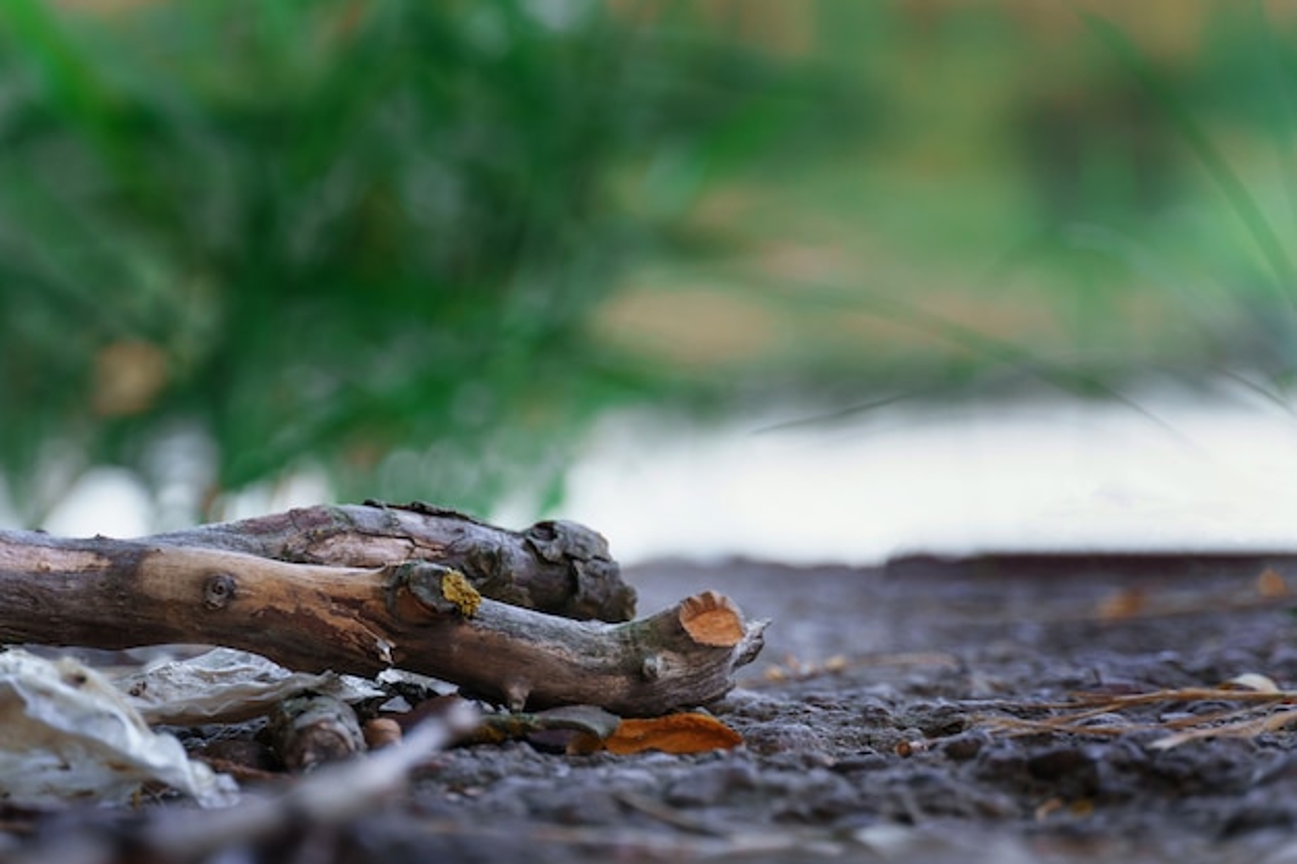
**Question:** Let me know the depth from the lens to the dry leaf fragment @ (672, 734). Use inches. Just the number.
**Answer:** 25.0

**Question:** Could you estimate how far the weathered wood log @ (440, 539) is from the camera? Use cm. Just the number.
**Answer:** 66.0

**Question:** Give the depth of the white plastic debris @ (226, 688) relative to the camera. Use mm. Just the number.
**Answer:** 635

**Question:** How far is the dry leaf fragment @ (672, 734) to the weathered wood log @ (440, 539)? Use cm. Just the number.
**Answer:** 9.5

